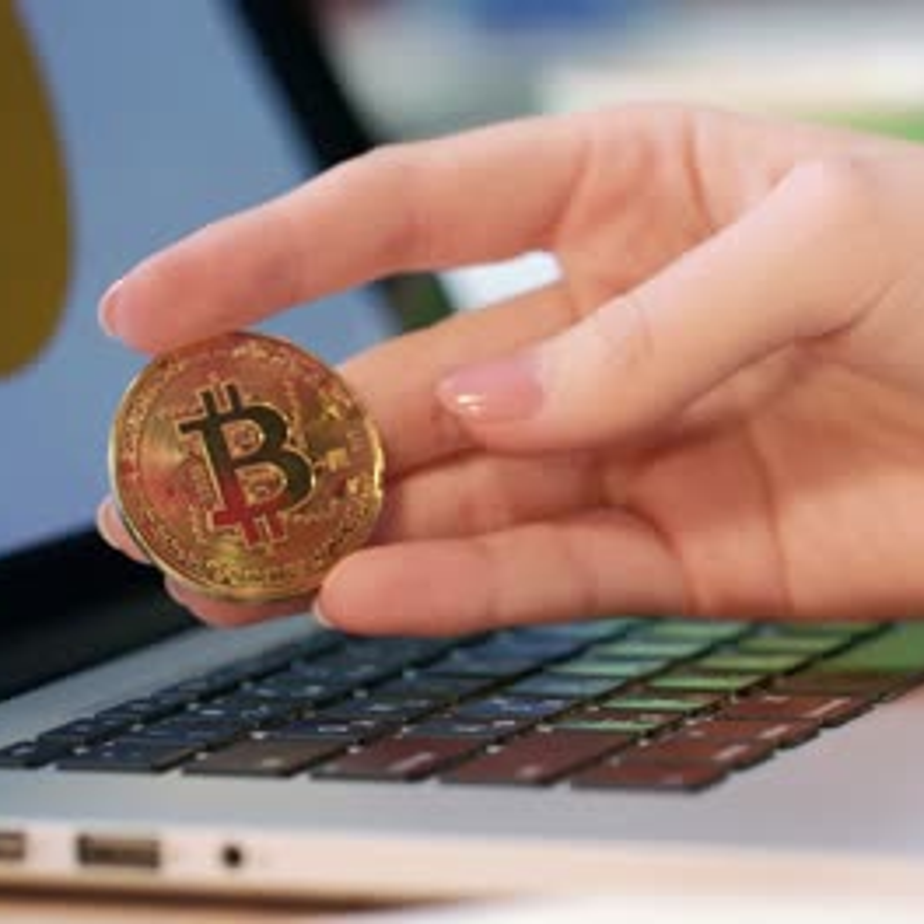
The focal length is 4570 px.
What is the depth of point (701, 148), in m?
0.726
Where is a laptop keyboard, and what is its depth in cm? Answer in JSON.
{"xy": [516, 701], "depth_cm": 67.8}
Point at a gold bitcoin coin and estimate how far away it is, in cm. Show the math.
Pixel: (246, 467)
Edge pixels: (127, 390), (362, 544)
Size in the image = √((362 − 127)² + (544 − 390)²) = 281 px
Actual size ≈ 4.2 cm
Distance from the camera = focal length × actual size ÷ size in the image = 4570 × 4.2 ÷ 281 = 68.3 cm
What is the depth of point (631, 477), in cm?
74.9
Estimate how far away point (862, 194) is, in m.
0.675
